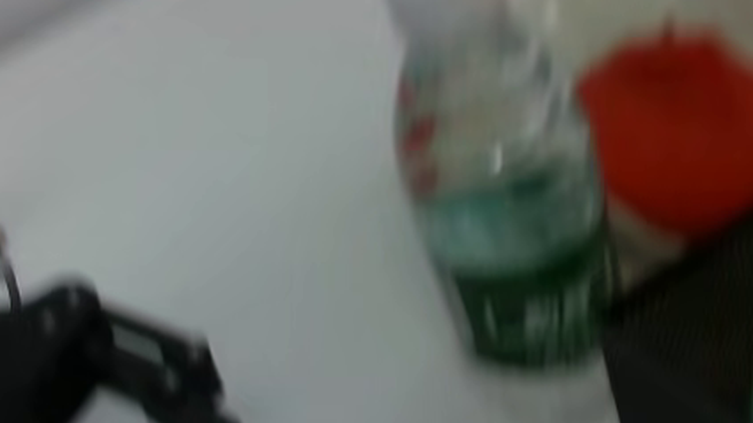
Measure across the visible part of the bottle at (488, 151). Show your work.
Actual span ≈ 5.7 cm
Endpoints: (403, 181), (585, 118)
Span in the image = √((585 − 403)² + (181 − 118)²) = 193 px
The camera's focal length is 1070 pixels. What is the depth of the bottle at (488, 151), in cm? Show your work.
Distance = focal length × actual span ÷ span in the image = 1070 × 5.7 ÷ 193 = 31.6 cm
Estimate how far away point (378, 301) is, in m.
0.427
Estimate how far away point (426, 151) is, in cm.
32.3
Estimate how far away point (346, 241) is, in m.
0.462
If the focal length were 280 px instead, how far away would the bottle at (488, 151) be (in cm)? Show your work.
Distance = focal length × actual span ÷ span in the image = 280 × 5.7 ÷ 193 = 8.3 cm
